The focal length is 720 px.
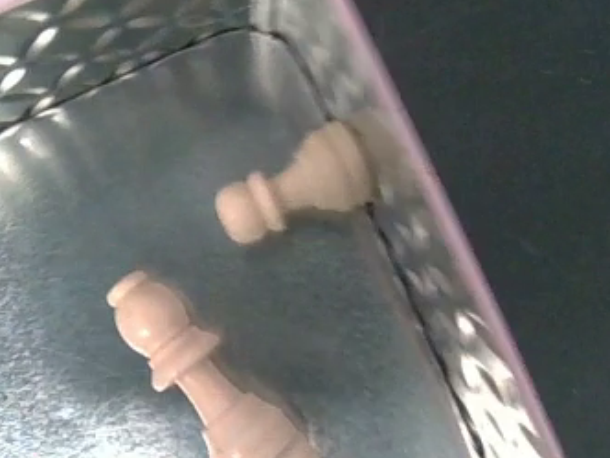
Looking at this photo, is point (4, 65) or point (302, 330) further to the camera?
point (302, 330)

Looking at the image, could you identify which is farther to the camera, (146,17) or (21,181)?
(21,181)

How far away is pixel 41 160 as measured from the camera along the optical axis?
140 millimetres

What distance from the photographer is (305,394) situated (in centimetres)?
14.0

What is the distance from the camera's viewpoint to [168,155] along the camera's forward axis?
0.465 ft

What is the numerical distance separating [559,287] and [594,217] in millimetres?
16

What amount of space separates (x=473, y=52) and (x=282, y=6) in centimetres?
4.7

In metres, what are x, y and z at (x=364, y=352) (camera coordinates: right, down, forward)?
(0.012, 0.024, 0.141)

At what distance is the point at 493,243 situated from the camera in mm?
149

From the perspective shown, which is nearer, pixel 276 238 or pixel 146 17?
pixel 146 17

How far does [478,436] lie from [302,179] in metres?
0.059

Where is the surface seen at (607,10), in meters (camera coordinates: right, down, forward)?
(0.063, -0.045, 0.155)

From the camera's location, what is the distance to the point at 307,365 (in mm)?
141

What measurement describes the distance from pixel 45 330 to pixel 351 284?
0.061 meters

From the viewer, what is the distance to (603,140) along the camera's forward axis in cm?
15.3

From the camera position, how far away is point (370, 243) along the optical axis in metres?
0.143

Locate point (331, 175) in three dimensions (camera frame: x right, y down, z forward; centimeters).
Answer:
(0.5, -0.9, 12.8)

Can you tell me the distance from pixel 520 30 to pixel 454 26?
1.4 centimetres

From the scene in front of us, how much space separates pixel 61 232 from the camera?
0.139 metres

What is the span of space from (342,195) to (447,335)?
0.101ft

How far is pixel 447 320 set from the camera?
0.122m
